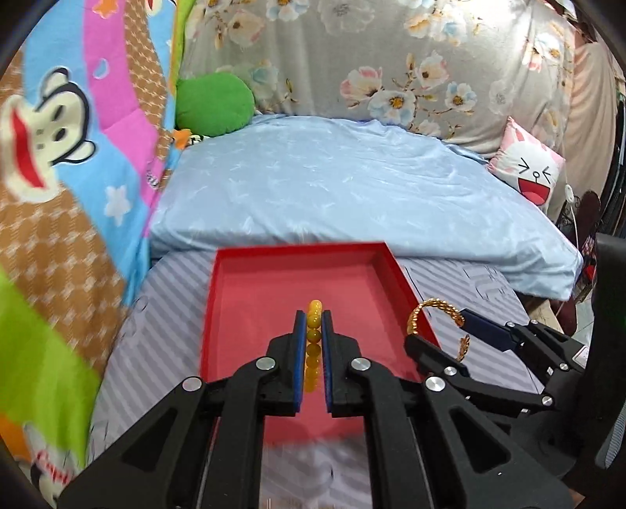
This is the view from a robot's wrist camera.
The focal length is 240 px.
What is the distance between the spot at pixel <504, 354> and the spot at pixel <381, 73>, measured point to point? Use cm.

103.7

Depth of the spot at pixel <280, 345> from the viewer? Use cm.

8.8

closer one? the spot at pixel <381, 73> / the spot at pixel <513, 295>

spot at pixel <513, 295>

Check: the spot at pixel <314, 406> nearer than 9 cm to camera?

No.

